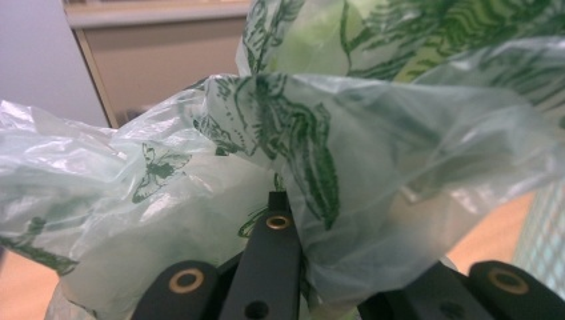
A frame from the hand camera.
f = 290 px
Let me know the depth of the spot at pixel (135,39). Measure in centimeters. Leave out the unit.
118
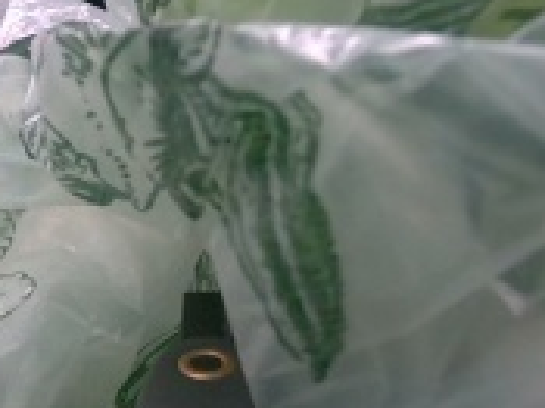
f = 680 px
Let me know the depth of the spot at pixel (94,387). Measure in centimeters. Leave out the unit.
11
